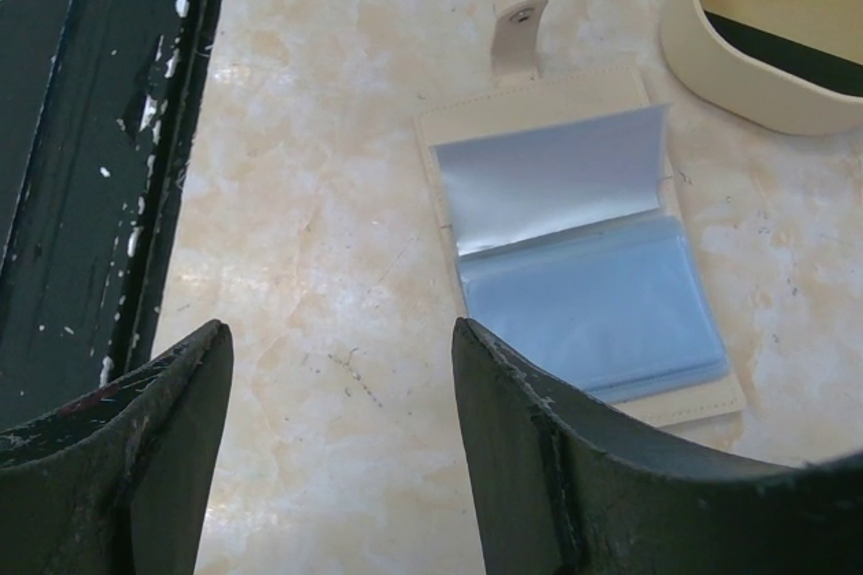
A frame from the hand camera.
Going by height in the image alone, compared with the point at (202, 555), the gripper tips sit higher.
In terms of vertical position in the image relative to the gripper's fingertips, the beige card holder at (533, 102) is further up.
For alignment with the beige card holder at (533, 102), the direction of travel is right.
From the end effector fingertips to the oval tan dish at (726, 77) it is 20.6 cm.
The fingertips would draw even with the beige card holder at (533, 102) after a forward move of 15.2 cm.
